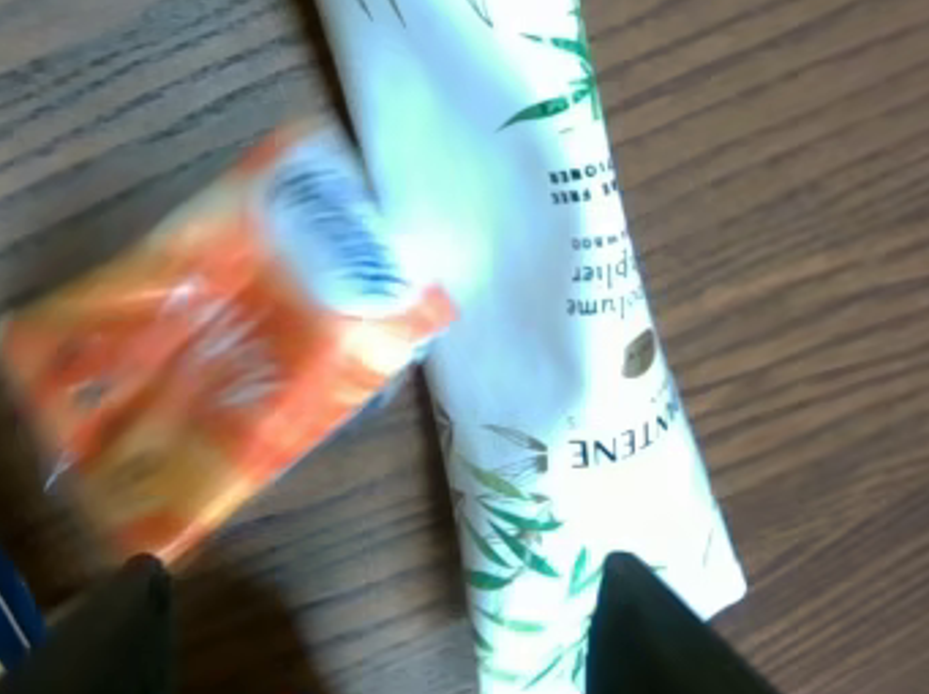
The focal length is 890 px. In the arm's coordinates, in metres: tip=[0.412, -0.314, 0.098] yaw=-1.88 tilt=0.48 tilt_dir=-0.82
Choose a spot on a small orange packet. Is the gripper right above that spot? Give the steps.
Small orange packet: pixel (202, 357)
Going straight down, the gripper lands at: (271, 462)
Offset right in the image ≈ -0.012 m
Offset up in the image ≈ 0.018 m
Image right, in the arm's axes = (cos(yaw), sin(yaw)) = (cos(-1.88), sin(-1.88)) = (-0.304, -0.953)
Image up, in the arm's axes = (-sin(yaw), cos(yaw)) = (0.953, -0.304)
Move = offset right · image right + offset up · image up = -0.012 · (-0.304, -0.953) + 0.018 · (0.953, -0.304) = (0.021, 0.006) m
Target = tip + move = (0.412, -0.314) + (0.021, 0.006) = (0.433, -0.308) m
Distance to move = √(0.021² + 0.006²) = 0.022 m
Lined up (within 0.02 m)? 0.022 ≥ 0.02, so no
